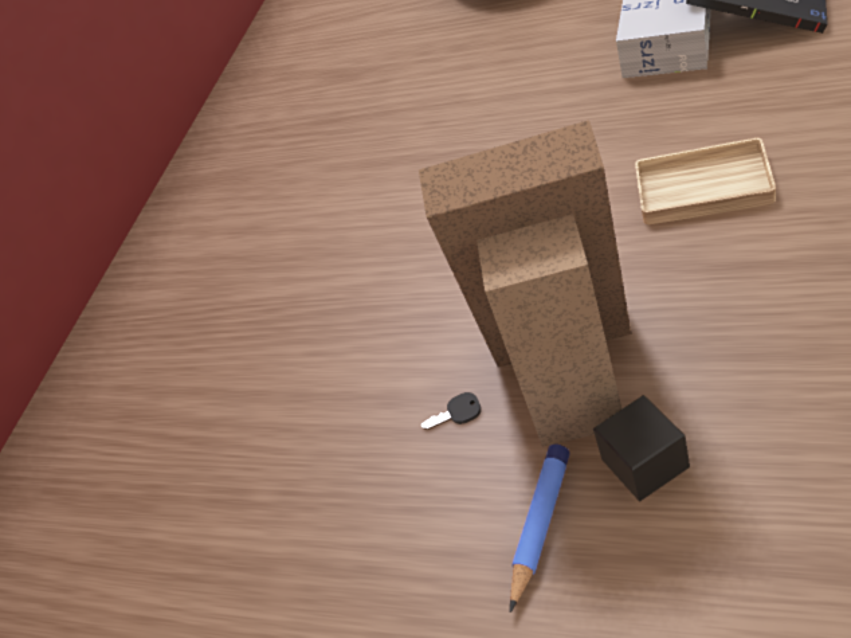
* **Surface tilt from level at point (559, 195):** 78 deg
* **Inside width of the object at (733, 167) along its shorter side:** 0.061 m
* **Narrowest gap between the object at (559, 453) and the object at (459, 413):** 0.064 m
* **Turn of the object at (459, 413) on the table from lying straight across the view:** 18 deg
